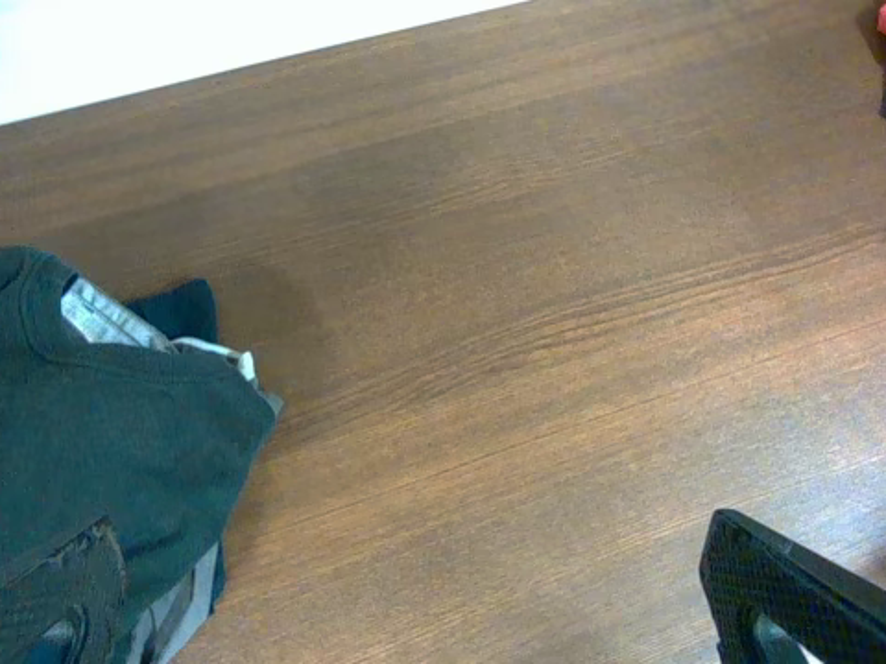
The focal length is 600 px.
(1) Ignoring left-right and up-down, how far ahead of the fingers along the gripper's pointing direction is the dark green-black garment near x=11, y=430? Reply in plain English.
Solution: Along the gripper's pointing direction, the dark green-black garment near x=11, y=430 lies ahead of the fingertips by 22.0 centimetres.
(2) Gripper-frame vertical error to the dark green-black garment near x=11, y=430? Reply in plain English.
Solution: The up/down offset of the dark green-black garment near x=11, y=430 from the tool axis, in the end effector's frame, is 13.5 centimetres down.
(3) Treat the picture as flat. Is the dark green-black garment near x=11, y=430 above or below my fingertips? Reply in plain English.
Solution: In the picture, the dark green-black garment near x=11, y=430 is above the fingertips.
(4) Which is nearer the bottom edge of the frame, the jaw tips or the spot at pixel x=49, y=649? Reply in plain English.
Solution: The spot at pixel x=49, y=649 is nearer the bottom of the frame than the jaw tips.
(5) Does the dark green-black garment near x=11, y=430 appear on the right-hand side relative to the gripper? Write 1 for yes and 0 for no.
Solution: 0
